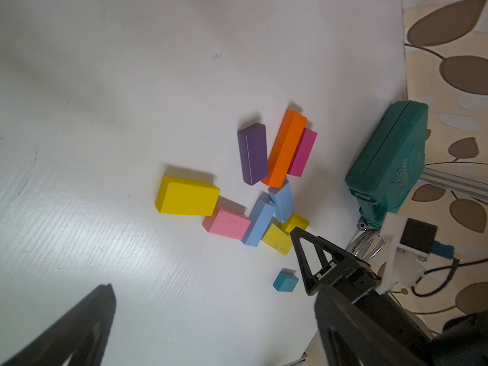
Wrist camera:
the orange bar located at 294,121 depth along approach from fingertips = 187 mm
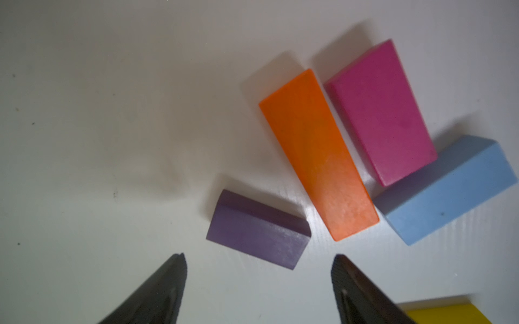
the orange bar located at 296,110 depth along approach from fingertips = 25 mm
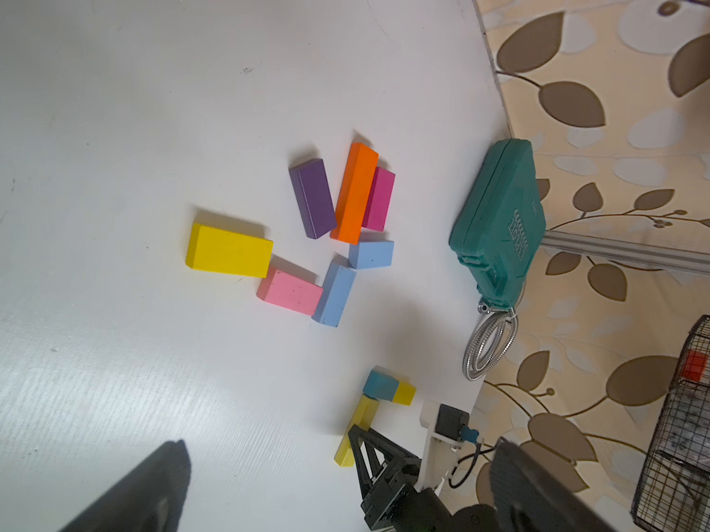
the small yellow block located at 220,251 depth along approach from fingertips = 151 mm
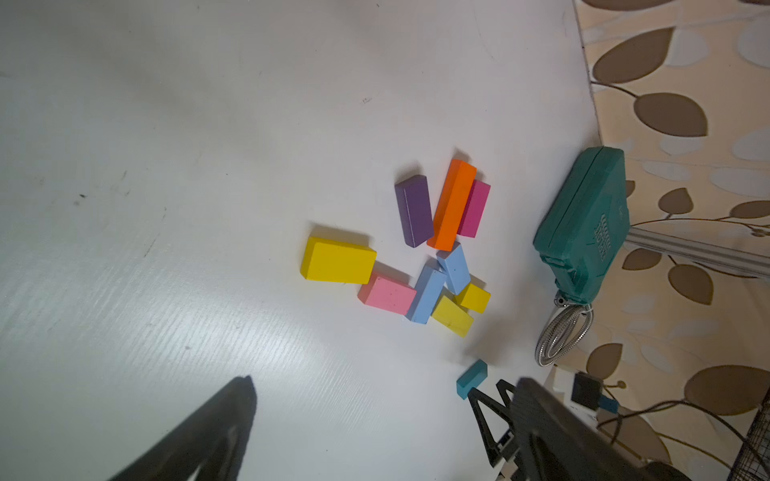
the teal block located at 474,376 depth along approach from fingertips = 223 mm
